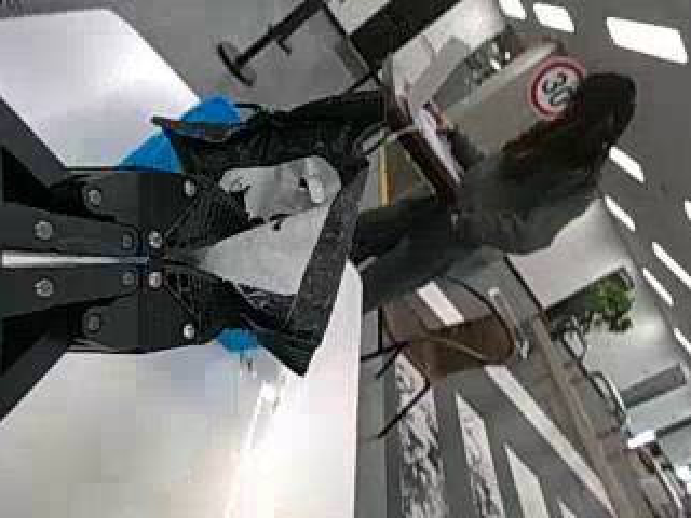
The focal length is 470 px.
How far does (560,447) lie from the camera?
500.4 centimetres

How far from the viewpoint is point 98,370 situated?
38.4cm

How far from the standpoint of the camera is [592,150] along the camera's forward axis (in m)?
1.375

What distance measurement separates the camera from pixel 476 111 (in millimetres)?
6742

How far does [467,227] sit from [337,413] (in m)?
1.010

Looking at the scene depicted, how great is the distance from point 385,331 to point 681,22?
11.134 feet

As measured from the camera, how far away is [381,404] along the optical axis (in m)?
2.324

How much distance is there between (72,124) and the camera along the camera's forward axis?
52.4 cm

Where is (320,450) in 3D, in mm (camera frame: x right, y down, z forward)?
(-27, 219, 542)

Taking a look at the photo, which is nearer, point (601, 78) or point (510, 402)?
point (601, 78)

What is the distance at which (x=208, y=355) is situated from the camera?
486 mm

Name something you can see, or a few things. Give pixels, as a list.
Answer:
- crumpled packet [333,260]

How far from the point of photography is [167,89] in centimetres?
72.8

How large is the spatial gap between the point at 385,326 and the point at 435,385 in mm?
1360

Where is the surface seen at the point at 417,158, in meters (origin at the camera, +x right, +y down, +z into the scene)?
(0.213, -0.294, 1.355)

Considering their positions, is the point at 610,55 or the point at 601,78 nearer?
the point at 601,78

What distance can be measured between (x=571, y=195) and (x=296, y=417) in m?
1.223

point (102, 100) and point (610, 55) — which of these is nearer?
point (102, 100)
